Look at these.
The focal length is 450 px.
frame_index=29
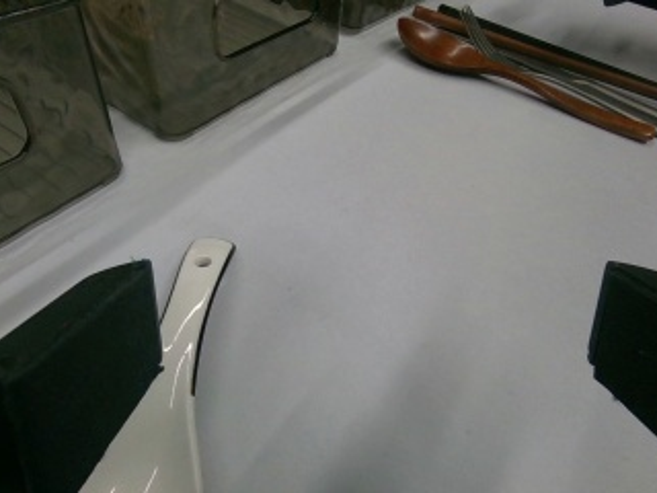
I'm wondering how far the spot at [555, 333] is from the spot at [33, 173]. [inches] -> 8.4 inches
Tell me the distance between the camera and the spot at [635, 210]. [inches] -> 9.3 inches
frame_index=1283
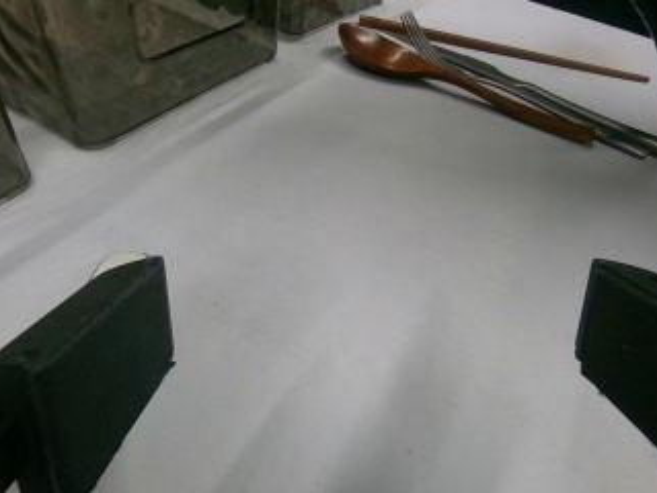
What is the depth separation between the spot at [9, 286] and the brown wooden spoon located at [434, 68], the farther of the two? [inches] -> 5.6 inches
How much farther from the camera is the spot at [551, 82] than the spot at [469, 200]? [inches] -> 4.6 inches
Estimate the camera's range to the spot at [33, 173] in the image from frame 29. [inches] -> 6.7 inches
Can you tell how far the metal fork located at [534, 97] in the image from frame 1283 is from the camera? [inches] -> 12.0 inches
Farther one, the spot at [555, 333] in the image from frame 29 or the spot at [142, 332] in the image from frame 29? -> the spot at [555, 333] in the image from frame 29
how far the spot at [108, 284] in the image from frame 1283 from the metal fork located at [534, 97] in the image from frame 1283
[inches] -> 12.3 inches
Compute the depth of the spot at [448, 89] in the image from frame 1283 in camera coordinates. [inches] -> 12.1 inches
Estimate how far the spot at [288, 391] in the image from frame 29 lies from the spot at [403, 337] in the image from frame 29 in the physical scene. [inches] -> 1.9 inches
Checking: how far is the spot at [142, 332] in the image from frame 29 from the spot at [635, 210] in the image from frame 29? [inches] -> 10.0 inches
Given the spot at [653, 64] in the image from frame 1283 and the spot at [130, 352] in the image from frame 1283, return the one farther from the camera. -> the spot at [653, 64] in the image from frame 1283
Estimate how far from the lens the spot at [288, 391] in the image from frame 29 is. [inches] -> 5.9 inches
